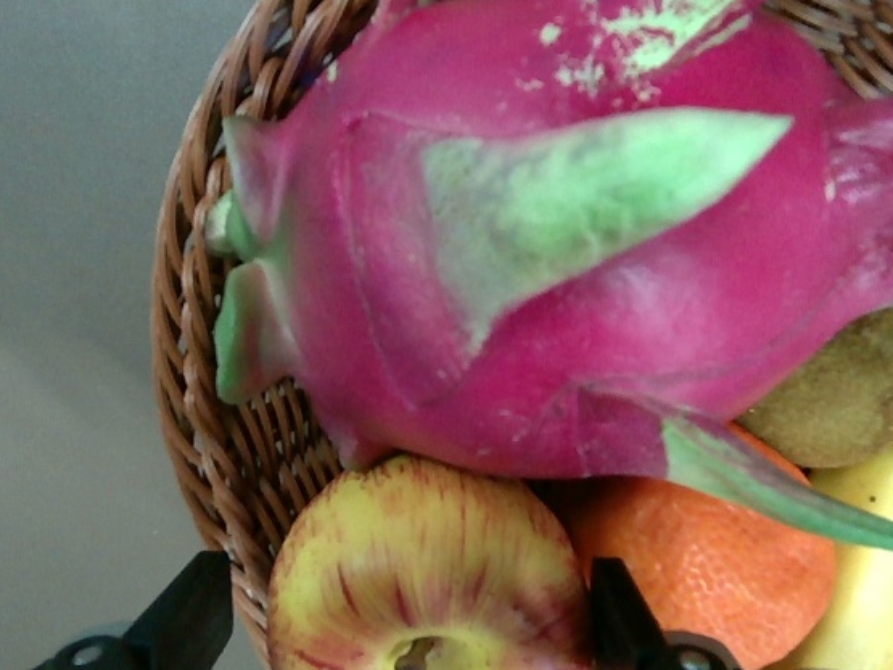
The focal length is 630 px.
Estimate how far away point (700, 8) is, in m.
0.088
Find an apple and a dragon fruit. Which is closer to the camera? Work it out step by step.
Apple: at (430, 612), depth ≈ 11.8 cm
Dragon fruit: at (559, 221), depth ≈ 7.4 cm
Comparison: 7.4 < 11.8
Closer to the camera: dragon fruit
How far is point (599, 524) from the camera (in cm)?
15.1
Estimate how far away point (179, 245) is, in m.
0.139
